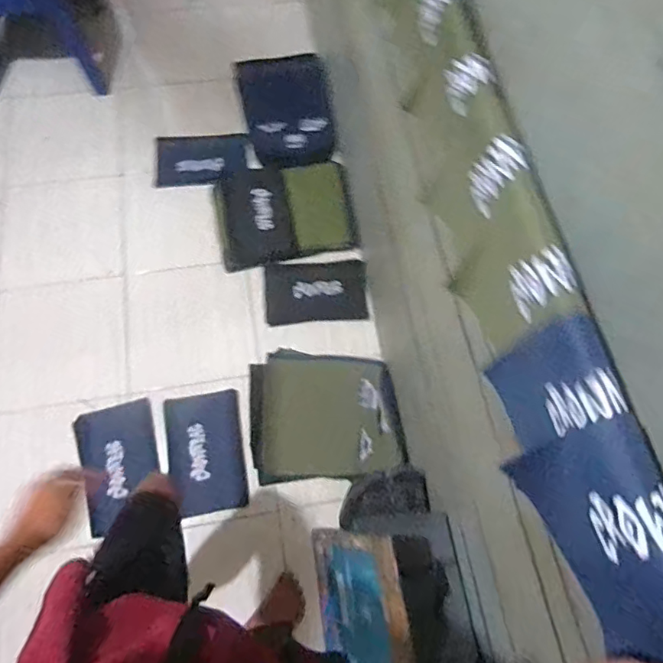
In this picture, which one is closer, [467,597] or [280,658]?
[280,658]

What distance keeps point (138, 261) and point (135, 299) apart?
13.3cm

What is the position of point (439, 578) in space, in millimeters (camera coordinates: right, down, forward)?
(244, 560, 1237)

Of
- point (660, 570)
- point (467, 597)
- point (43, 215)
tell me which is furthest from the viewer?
point (43, 215)

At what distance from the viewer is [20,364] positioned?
5.286ft

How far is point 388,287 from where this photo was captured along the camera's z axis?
1.674m

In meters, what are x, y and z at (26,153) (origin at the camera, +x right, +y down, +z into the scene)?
(-1.192, -0.697, 1.937)

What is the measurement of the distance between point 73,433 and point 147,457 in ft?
0.787

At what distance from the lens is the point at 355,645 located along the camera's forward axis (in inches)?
51.31

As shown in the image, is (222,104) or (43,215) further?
(222,104)

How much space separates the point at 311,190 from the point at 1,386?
1.171 meters

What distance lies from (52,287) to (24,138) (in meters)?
0.698

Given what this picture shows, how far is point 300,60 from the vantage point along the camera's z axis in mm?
1999

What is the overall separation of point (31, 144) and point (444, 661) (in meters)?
2.154

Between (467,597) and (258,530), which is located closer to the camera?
(467,597)

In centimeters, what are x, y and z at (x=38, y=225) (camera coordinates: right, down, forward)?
(-102.3, -37.3, 175.2)

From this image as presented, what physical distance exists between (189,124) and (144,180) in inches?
19.79

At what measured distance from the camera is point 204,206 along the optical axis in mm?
1757

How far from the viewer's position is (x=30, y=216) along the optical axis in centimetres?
175.7

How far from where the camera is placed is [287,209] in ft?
5.677

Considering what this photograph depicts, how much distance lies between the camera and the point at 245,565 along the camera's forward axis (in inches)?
57.11

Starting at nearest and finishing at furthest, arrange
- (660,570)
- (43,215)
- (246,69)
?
(660,570) → (43,215) → (246,69)

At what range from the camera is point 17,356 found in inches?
63.55
